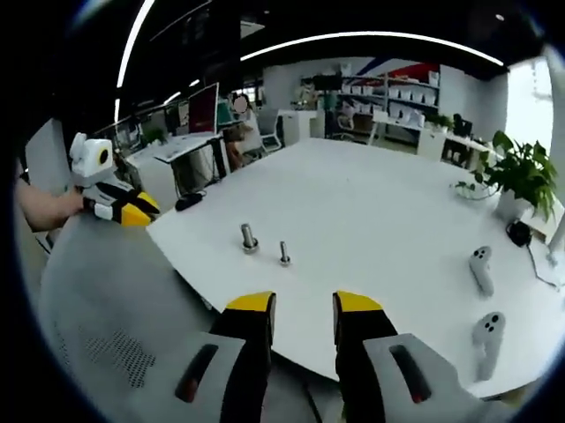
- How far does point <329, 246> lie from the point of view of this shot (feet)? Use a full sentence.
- The distance from the camera to point <329, 246> comes out to 1.3 ft.
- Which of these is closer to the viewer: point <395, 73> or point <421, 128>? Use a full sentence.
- The nearer to the camera, of point <395, 73> and point <421, 128>, is point <421, 128>.
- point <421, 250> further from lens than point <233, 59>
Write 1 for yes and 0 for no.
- 0
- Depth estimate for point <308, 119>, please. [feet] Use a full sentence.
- The camera depth at point <308, 119> is 11.8 ft.
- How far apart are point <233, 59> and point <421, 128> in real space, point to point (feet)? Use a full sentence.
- Taking depth into account, point <233, 59> and point <421, 128> are 16.1 ft apart.
